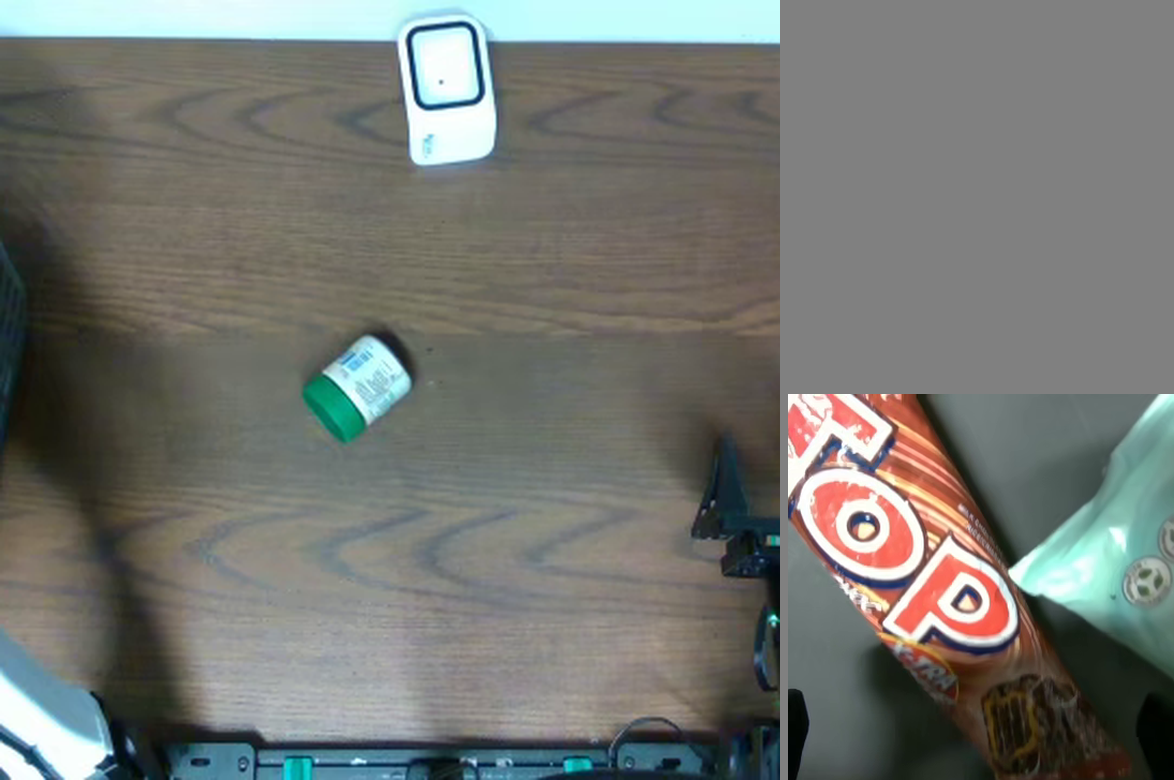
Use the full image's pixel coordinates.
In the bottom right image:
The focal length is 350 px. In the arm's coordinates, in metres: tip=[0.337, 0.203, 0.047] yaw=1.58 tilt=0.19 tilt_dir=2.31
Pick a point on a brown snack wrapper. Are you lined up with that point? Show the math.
Brown snack wrapper: at (893, 576)
Going straight down, the gripper lands at: (961, 687)
Offset right in the picture ~ -0.019 m
Offset up in the picture ~ 0.035 m
Picture right, in the arm's axes = (cos(yaw), sin(yaw)) = (cos(1.58), sin(1.58)) = (-0.009, 1.000)
Picture up, in the arm's axes = (-sin(yaw), cos(yaw)) = (-1.000, -0.009)
Move = offset right * picture right + offset up * picture up = -0.019 * (-0.009, 1.000) + 0.035 * (-1.000, -0.009) = (-0.035, -0.019) m
Goal = tip + move = (0.337, 0.203) + (-0.035, -0.019) = (0.302, 0.184) m
Distance to move = sqrt((-0.035)**2 + (-0.019)**2) = 0.040 m
Lined up (within 0.02 m)? 0.040 >= 0.02, so no
